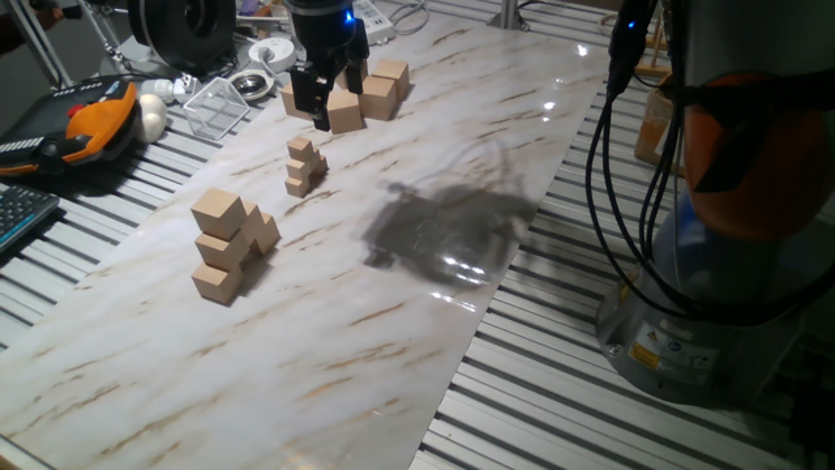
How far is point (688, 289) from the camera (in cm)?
66.5
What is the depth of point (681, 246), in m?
0.677
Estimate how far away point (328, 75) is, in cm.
76.2
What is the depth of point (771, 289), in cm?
65.6
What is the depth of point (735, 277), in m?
0.651
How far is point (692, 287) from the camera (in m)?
0.663
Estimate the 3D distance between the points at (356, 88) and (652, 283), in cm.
47.6
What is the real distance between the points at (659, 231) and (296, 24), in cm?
49.6
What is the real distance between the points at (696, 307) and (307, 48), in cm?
54.6
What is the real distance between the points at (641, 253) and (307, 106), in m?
0.450
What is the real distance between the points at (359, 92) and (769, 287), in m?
0.574
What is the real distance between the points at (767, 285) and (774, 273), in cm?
1.5
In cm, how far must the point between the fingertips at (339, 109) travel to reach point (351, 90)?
4.2
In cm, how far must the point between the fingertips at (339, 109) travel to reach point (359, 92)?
4.3
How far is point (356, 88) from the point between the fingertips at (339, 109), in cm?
4.3
